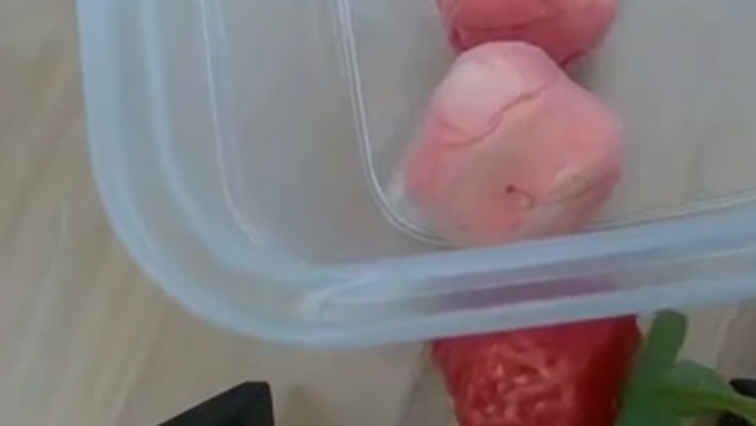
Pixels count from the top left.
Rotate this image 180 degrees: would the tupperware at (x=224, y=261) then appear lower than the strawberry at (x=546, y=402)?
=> Yes.
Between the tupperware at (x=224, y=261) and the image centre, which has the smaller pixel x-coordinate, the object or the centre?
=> The object.
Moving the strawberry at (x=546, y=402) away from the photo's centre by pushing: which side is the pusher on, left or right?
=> Left.
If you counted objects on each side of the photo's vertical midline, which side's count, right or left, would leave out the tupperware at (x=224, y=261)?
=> Right.
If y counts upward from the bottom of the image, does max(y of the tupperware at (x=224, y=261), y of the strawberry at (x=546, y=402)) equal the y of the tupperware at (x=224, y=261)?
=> Yes.
